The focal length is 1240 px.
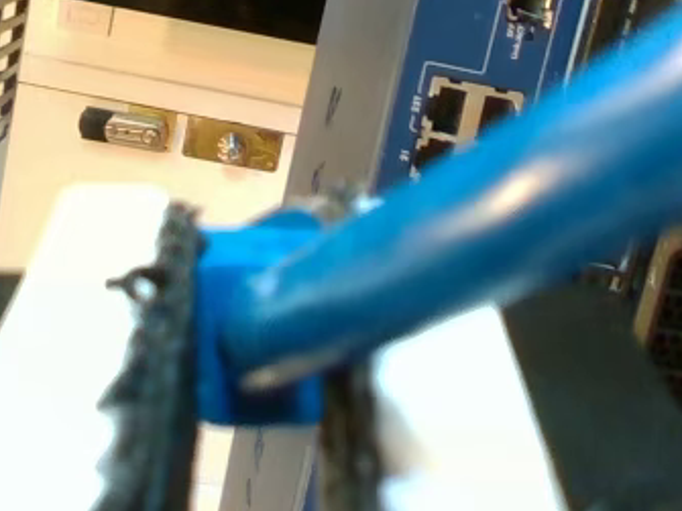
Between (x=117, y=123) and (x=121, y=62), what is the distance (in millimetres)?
147

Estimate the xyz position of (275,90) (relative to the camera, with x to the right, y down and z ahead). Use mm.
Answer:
(-150, -382, 2853)

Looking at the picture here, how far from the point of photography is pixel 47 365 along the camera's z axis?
8.2cm

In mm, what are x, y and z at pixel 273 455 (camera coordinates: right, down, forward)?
(-23, 68, 426)

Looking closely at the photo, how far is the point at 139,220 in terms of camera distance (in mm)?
104

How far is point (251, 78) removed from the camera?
2842 millimetres

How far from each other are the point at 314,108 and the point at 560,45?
18.9 centimetres

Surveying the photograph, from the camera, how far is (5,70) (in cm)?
62.6

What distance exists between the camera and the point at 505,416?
0.260 feet

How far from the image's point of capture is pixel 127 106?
282.6cm

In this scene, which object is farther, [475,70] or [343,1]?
[343,1]

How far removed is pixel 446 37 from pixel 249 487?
0.696ft

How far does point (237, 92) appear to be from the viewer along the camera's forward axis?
9.340 feet

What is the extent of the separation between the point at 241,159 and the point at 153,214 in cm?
283.0

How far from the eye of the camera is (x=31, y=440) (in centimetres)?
7.4

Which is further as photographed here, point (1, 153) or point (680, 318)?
point (1, 153)

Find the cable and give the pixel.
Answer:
[605, 135]
